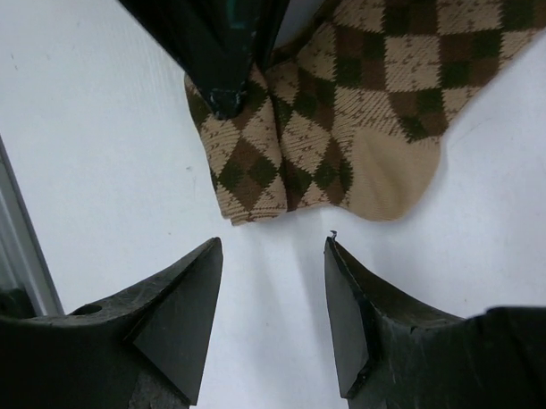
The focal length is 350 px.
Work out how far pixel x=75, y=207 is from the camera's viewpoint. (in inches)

9.7

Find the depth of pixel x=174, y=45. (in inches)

5.9

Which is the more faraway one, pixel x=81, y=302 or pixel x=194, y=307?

pixel x=81, y=302

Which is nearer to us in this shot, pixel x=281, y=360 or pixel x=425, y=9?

pixel x=425, y=9

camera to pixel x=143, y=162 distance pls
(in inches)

8.8

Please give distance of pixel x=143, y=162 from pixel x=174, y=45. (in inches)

3.7

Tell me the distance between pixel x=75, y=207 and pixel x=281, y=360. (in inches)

6.9

